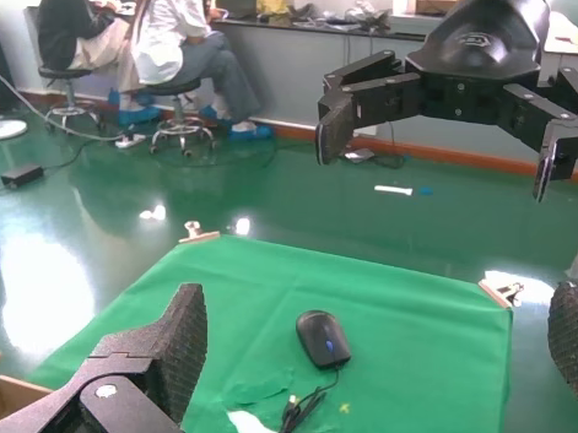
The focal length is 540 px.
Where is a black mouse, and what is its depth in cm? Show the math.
Location: (324, 339)
Edge pixels: (310, 311), (335, 367)
Size in pixels = √((335 - 310)² + (367 - 311)²) = 61 px
Actual size ≈ 8.8 cm
Distance = focal length × actual size / size in pixels = 540 × 8.8 / 61 = 77.9 cm
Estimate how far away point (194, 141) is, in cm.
311.0
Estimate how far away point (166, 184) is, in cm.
262.8
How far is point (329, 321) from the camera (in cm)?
74.2
